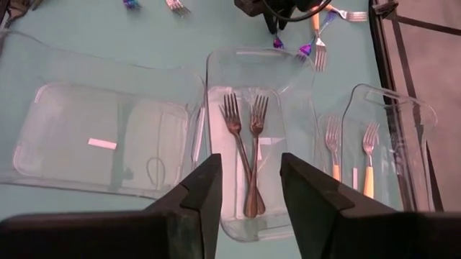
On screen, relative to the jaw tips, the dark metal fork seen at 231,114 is higher.
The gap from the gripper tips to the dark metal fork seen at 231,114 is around 30.6 cm.
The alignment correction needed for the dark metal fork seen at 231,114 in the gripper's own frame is 1.0 cm left and 6.7 cm down.
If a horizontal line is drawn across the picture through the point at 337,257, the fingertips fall above it.
